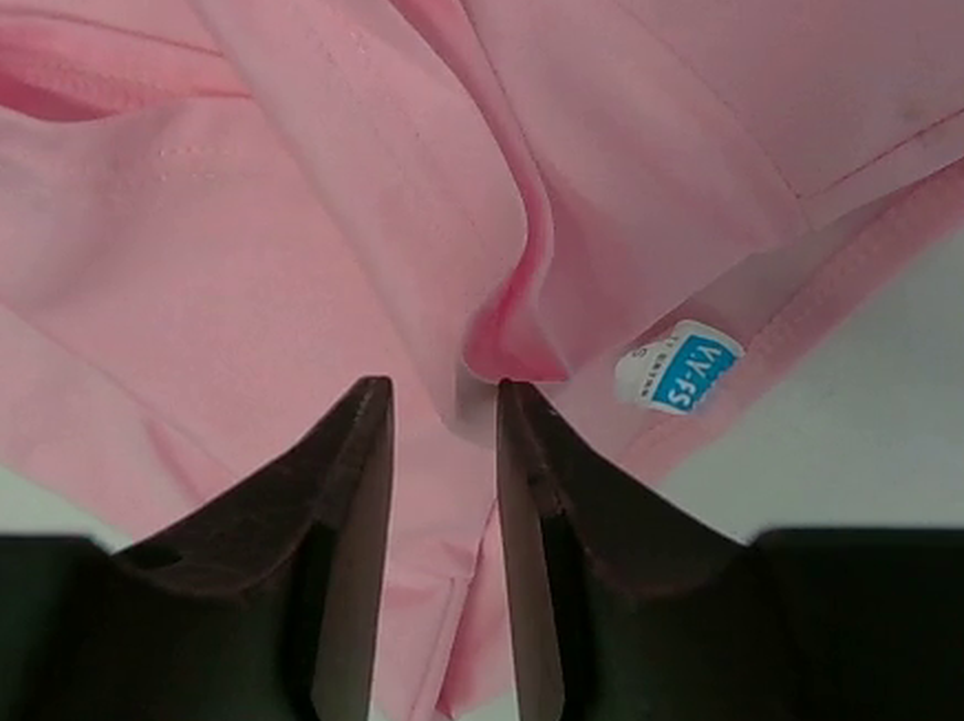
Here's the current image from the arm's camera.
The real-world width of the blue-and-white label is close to 1.0 inches.
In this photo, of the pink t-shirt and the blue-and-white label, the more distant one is the blue-and-white label.
